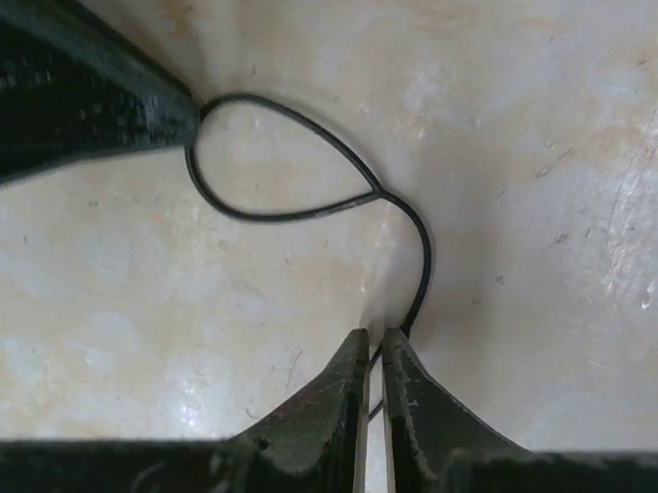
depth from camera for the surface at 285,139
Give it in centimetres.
Around 14.1 cm.
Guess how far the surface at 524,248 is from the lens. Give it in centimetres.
It's roughly 13.1 cm from the lens.
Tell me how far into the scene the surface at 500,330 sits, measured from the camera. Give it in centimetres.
I'd estimate 13.9 cm.
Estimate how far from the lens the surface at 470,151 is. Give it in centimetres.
Estimated at 12.8 cm.
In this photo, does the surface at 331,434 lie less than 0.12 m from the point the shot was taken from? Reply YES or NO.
YES
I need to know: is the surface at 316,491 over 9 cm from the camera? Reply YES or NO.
NO
